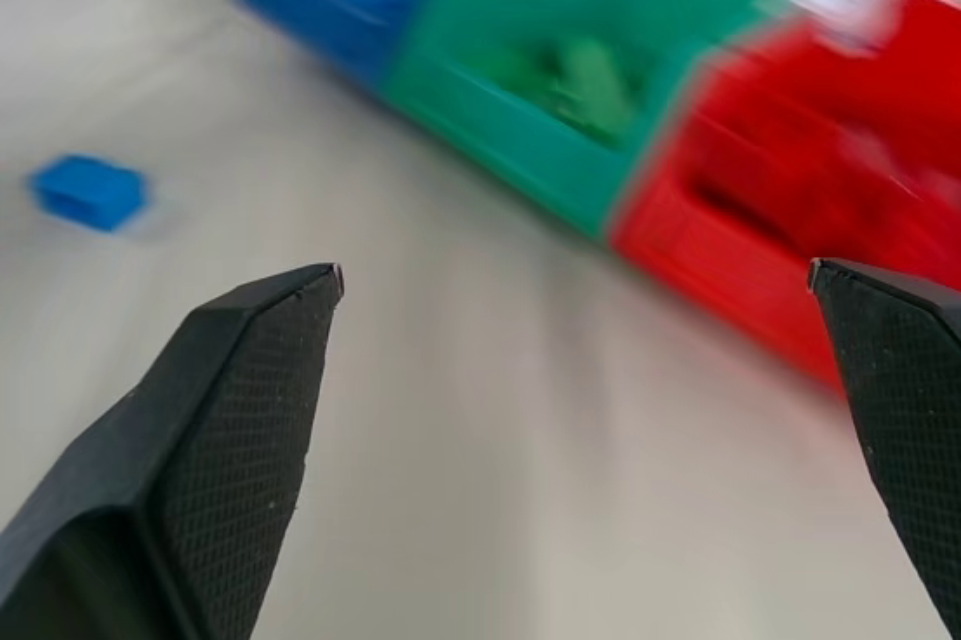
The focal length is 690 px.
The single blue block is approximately 3 cm in width.
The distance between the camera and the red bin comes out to 22 cm.
